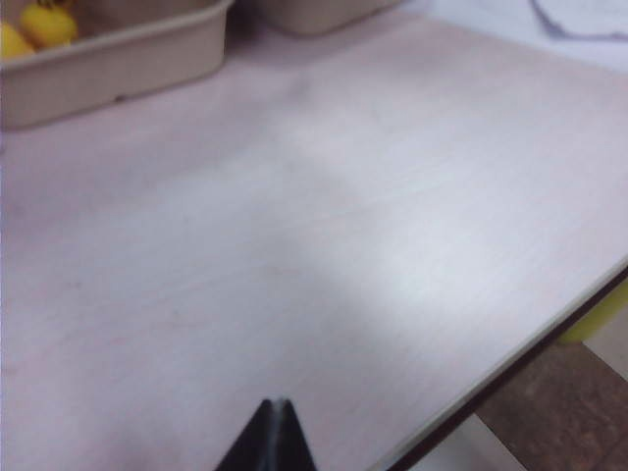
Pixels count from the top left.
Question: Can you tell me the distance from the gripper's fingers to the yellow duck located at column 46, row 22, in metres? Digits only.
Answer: 0.287

